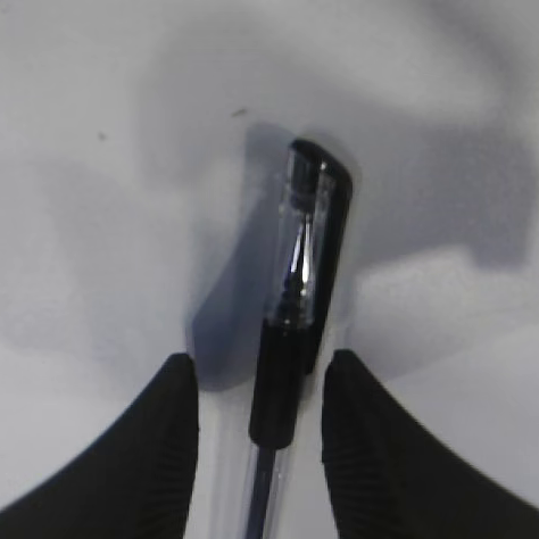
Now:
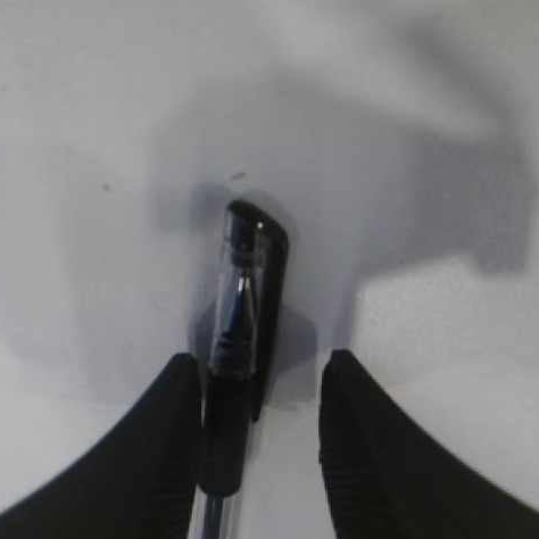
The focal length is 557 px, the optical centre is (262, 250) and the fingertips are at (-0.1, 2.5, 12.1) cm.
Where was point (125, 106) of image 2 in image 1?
[114, 45]
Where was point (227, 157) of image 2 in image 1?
[227, 94]
